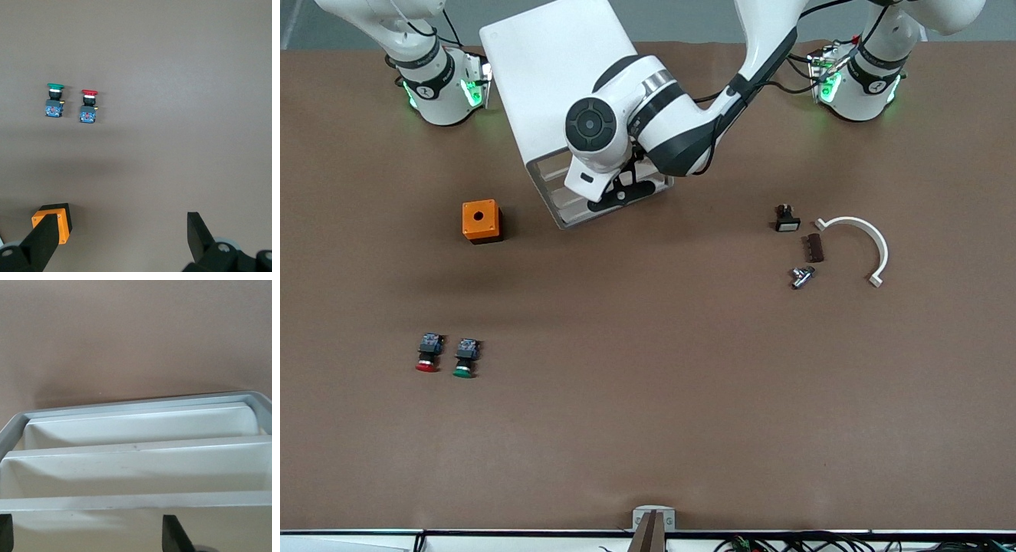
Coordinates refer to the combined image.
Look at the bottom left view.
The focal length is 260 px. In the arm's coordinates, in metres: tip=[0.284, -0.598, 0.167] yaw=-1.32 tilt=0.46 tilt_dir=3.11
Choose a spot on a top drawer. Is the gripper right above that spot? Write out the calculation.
Top drawer: pixel (220, 534)
Going straight down, the gripper lands at: (91, 512)
Error right in the image ≈ 0.089 m
Error up in the image ≈ -0.014 m
Image right, in the arm's axes = (cos(yaw), sin(yaw)) = (cos(-1.32), sin(-1.32)) = (0.248, -0.969)
Image up, in the arm's axes = (-sin(yaw), cos(yaw)) = (0.969, 0.248)
Move = error right × image right + error up × image up = 0.089 × (0.248, -0.969) + (-0.014) × (0.969, 0.248) = (0.009, -0.090) m
Target = tip + move = (0.284, -0.598) + (0.009, -0.090) = (0.293, -0.688) m
Distance to move = √(0.009² + (-0.090)²) = 0.090 m
Lined up (within 0.02 m)? 0.090 ≥ 0.02, so no
